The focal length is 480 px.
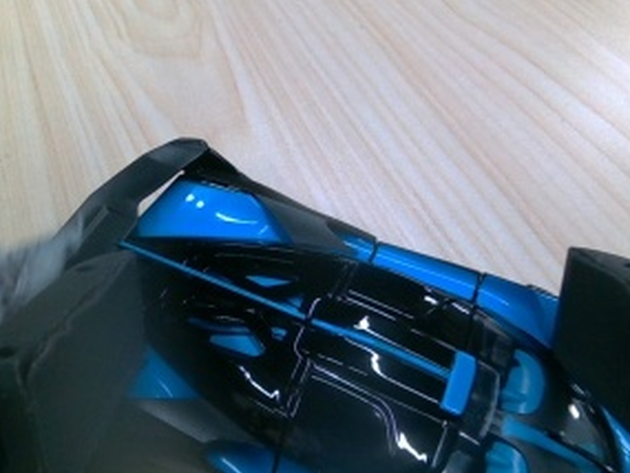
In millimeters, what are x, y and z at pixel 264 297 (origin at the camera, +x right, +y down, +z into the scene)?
(-10, 12, 95)

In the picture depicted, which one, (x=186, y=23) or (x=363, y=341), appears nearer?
(x=363, y=341)

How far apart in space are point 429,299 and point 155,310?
0.05 m

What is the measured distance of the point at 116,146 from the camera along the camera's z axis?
163mm

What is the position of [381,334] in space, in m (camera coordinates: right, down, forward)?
(0.012, 0.018, 0.089)

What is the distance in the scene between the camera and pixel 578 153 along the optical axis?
15.5 cm

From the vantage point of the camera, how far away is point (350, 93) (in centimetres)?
17.3

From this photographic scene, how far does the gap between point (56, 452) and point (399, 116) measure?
5.58 inches

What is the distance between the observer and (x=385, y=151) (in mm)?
158

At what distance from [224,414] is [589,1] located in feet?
0.70

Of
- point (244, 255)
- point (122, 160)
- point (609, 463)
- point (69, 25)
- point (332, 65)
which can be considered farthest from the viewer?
point (69, 25)

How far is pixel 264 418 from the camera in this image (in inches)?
3.36

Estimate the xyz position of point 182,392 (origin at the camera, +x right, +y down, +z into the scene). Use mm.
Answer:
(-24, 28, 84)

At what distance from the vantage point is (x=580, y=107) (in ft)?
0.55

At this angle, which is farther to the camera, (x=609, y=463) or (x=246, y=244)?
(x=246, y=244)

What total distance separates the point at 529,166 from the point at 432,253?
4.6 cm

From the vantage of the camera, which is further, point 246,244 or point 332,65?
point 332,65

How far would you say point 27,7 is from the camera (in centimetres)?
21.1

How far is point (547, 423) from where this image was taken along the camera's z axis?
0.287ft

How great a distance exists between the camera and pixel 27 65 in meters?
0.19

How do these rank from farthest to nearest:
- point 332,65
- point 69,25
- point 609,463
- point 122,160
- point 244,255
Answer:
point 69,25 → point 332,65 → point 122,160 → point 244,255 → point 609,463

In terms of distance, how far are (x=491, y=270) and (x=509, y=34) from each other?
108mm
